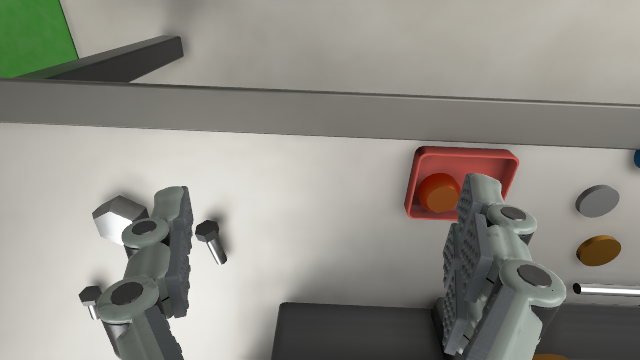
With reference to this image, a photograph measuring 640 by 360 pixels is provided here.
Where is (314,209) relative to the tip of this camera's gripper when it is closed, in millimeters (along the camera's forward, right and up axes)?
(272, -8, -25)

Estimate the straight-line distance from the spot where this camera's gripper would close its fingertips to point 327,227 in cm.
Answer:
29.1

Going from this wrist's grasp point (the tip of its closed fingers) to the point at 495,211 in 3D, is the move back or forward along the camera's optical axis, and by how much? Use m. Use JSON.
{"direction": "back", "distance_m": 0.037}

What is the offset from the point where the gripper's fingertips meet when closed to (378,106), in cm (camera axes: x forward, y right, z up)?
(19.4, 6.1, 9.1)

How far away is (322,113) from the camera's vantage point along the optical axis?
34.5cm

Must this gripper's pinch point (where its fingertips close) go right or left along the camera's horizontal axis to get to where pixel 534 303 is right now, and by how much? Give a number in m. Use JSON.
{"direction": "right", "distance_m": 0.050}

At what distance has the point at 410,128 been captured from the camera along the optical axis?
0.351 metres

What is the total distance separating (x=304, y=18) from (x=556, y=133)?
0.919 meters

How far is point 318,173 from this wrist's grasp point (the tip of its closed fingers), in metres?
0.245

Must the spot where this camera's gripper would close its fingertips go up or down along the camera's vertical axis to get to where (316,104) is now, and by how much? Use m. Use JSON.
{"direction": "up", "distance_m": 0.094}

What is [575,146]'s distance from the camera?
356 millimetres

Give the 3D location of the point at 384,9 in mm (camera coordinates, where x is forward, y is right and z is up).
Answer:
(1044, 211, 557)

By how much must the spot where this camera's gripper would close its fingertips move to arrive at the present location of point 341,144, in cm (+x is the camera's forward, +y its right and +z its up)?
(22.3, 2.3, 5.4)

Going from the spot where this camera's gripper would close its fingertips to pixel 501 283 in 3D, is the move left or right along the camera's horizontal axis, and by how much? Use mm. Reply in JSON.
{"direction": "right", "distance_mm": 46}

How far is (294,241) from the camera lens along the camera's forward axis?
1.464 ft

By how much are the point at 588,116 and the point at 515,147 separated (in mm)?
73

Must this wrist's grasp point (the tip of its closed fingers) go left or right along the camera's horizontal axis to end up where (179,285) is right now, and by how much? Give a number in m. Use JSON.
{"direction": "left", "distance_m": 0.044}

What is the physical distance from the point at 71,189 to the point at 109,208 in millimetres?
65

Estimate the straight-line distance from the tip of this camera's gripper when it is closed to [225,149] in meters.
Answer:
0.261

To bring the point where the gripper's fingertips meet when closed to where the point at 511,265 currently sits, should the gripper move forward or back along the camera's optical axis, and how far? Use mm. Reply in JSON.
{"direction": "back", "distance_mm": 60}
